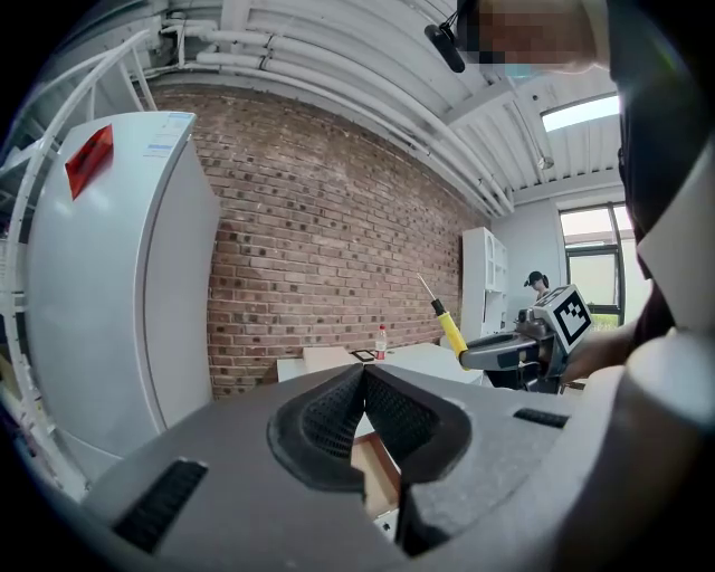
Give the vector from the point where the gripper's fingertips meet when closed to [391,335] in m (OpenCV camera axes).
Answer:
(0.233, 0.350, 1.137)

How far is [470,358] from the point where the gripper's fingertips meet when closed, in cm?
17.2

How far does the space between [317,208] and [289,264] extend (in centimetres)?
38.4

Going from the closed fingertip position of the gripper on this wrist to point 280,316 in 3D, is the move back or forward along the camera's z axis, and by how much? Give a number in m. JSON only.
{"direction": "forward", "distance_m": 0.747}

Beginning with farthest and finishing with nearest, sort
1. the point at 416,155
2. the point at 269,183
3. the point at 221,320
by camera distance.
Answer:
the point at 416,155
the point at 269,183
the point at 221,320

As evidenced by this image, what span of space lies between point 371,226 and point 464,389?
1.192 meters

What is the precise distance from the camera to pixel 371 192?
3.831 feet

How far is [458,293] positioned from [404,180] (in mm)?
1333

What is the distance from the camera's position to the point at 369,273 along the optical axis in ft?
3.763

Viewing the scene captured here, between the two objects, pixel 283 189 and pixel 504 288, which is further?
pixel 504 288

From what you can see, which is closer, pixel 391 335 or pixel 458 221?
pixel 391 335

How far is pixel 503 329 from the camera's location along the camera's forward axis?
1970 millimetres

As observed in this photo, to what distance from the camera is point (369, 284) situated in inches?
45.12

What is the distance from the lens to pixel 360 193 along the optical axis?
111.8 centimetres

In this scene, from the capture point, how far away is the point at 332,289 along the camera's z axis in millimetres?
1013

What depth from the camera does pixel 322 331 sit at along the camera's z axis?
0.975 metres

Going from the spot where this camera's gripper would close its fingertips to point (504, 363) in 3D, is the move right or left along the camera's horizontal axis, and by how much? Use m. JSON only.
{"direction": "right", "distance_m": 0.179}

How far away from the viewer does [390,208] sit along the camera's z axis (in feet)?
4.120

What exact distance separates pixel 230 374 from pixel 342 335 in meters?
0.685

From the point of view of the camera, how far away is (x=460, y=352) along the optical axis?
210 mm

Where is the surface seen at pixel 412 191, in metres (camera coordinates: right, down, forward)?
(0.485, -0.844, 1.406)

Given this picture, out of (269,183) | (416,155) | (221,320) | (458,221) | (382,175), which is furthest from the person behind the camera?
(458,221)

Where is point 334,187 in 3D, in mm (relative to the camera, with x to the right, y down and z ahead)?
(-167, -634, 1018)

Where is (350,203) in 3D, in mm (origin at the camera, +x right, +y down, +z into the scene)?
(-66, -536, 1076)

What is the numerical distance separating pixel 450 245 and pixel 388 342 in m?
1.258

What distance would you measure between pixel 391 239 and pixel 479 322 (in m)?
1.271

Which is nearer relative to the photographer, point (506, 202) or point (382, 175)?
point (382, 175)
